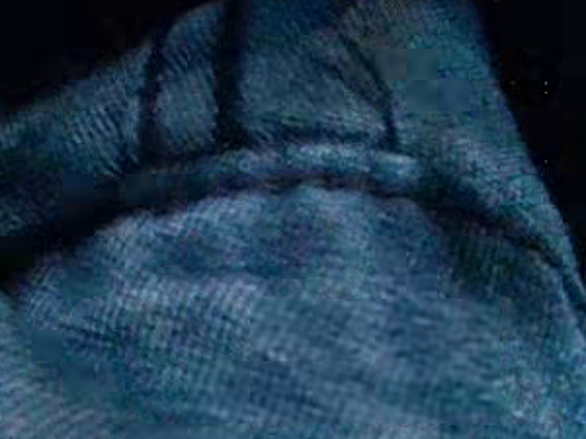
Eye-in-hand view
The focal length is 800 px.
<question>How far does the camera sit from point (45, 192)?
A. 0.044 meters B. 0.070 meters</question>
<answer>B.</answer>
<question>Camera-to-denim at (270, 328) range?
A. 0.093 meters B. 0.145 meters C. 0.059 meters D. 0.037 meters</question>
<answer>C.</answer>
<question>Tell me the distance from the viewpoint to point (307, 96).
A. 0.067 meters B. 0.023 meters C. 0.039 meters</question>
<answer>A.</answer>
<question>Calculate the distance from point (176, 239) to the denim at (270, 328). Report lengths in m.</question>
<answer>0.011 meters</answer>
